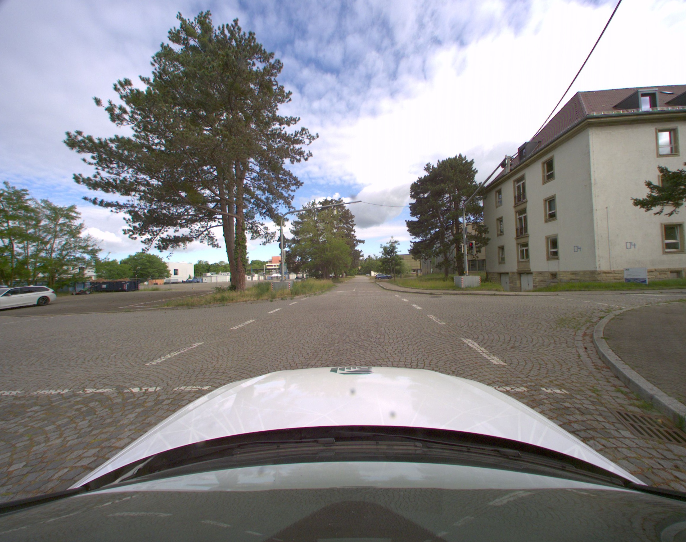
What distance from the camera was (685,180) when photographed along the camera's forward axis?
727cm

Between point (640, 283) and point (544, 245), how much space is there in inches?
352

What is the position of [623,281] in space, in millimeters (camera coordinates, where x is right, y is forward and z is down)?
(17024, 15827, 749)

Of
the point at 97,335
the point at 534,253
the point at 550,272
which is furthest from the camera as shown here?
the point at 534,253

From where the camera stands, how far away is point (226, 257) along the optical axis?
67.3 ft

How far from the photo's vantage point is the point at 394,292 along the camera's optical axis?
20708 mm

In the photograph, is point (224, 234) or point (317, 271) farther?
point (317, 271)

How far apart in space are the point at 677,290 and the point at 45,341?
90.3ft

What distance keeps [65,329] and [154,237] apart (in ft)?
42.8

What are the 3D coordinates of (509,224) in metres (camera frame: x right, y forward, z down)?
(18.69, 29.74, -5.14)

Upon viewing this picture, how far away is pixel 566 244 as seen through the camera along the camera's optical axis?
21.5 metres

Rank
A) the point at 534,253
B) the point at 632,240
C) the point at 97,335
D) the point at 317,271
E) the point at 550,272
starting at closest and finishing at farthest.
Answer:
1. the point at 97,335
2. the point at 632,240
3. the point at 550,272
4. the point at 534,253
5. the point at 317,271

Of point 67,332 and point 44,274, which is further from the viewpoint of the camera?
point 44,274

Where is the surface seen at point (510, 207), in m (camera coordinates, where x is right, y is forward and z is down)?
(18.57, 29.24, -7.02)

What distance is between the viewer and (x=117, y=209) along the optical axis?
1421 centimetres

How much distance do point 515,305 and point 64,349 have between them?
46.7 feet

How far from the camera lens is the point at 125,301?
62.3 feet

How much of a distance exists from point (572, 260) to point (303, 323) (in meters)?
23.7

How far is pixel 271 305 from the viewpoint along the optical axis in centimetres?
1393

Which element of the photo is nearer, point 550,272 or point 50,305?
point 50,305

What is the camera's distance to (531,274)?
1050 inches

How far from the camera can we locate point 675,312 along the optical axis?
7.44 metres

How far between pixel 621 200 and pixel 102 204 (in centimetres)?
3365
